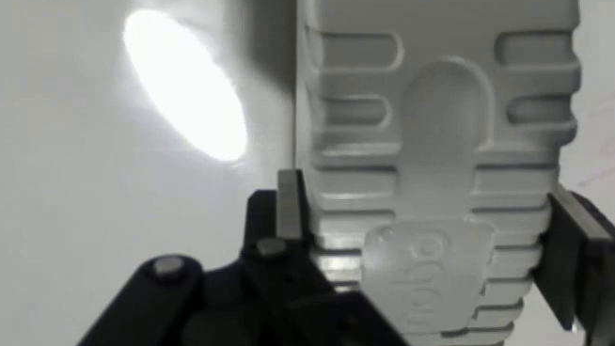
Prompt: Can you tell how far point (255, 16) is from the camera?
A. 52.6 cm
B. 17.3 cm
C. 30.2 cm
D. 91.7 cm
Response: B

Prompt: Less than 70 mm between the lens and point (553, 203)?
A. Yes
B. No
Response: B

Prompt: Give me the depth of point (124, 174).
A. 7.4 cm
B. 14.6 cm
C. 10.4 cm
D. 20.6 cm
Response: D

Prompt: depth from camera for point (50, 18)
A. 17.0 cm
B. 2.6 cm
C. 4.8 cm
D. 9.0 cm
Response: A

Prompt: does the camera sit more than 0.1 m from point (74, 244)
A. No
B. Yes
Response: B

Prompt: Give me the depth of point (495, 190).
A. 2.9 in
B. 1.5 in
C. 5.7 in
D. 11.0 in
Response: C

